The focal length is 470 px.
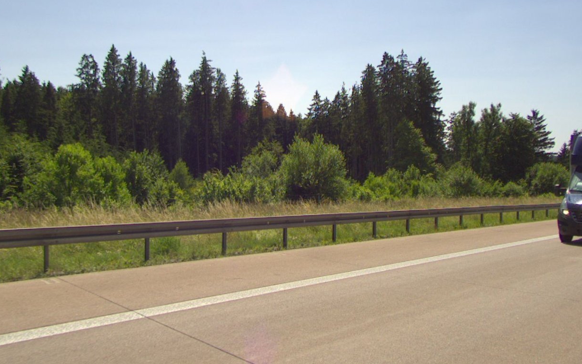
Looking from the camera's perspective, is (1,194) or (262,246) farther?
(1,194)

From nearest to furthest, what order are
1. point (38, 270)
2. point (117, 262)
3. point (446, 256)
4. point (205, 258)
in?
point (38, 270) < point (117, 262) < point (205, 258) < point (446, 256)

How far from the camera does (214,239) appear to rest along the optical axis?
41.2 ft

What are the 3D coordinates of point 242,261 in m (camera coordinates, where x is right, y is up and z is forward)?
(-0.96, -1.51, 9.20)

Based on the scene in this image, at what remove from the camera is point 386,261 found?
971cm

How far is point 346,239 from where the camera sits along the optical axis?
14067 millimetres

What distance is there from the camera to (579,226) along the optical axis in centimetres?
1387

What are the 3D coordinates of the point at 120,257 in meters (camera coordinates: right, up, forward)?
(-3.40, -1.45, 9.07)

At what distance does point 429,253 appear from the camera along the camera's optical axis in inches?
438

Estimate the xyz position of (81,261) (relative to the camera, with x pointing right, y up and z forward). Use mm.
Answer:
(-4018, -1465, 8656)

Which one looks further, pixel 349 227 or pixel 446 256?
pixel 349 227

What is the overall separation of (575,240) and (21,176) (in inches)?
1171

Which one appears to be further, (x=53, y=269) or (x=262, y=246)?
(x=262, y=246)

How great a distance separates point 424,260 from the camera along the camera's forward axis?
1001 centimetres

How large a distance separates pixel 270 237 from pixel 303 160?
1055 inches

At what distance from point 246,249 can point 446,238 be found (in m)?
6.64

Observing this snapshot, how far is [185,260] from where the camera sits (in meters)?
9.38

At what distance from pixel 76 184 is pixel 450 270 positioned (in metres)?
25.1

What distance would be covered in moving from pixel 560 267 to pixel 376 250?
11.7 ft

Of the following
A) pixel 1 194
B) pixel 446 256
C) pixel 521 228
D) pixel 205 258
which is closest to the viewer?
pixel 205 258

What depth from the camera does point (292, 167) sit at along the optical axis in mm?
38939

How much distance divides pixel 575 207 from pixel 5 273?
47.1 feet

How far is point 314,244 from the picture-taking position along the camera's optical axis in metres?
12.2
